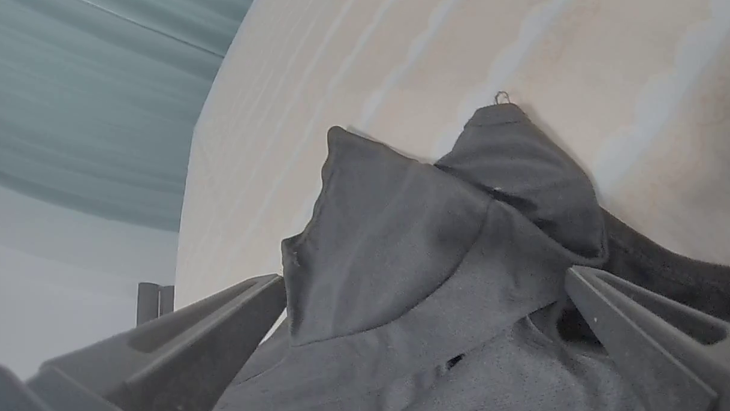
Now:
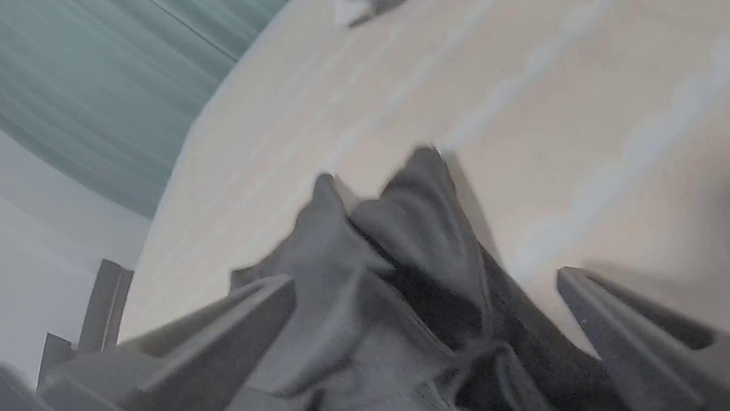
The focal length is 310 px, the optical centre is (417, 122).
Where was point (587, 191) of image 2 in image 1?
[648, 103]
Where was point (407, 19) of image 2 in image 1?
out of view
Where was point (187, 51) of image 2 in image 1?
[174, 59]
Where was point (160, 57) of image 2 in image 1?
[148, 72]
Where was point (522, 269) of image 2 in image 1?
[601, 188]
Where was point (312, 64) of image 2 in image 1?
[311, 38]
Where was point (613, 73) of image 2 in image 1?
out of view
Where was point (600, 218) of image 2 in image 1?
[666, 127]
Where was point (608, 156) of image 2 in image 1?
[661, 67]
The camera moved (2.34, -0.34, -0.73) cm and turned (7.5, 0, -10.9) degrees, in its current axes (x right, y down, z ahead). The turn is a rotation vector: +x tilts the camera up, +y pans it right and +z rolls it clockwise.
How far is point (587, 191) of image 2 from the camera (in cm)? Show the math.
Match in image 1: (648, 103)
Lens distortion: too large to triangulate
Depth ≈ 11.4 cm
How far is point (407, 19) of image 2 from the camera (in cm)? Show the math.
Match in image 1: out of view, so can't triangulate
Depth ≈ 29.8 cm
